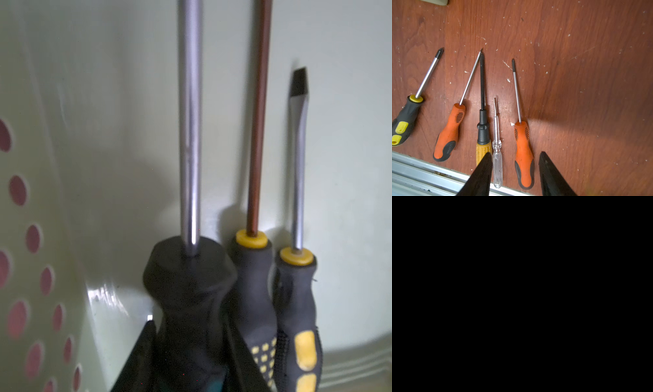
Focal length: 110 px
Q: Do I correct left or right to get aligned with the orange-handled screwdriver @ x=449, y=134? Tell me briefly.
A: Left!
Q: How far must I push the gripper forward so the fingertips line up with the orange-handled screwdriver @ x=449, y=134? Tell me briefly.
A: About 1.9 in, forward only.
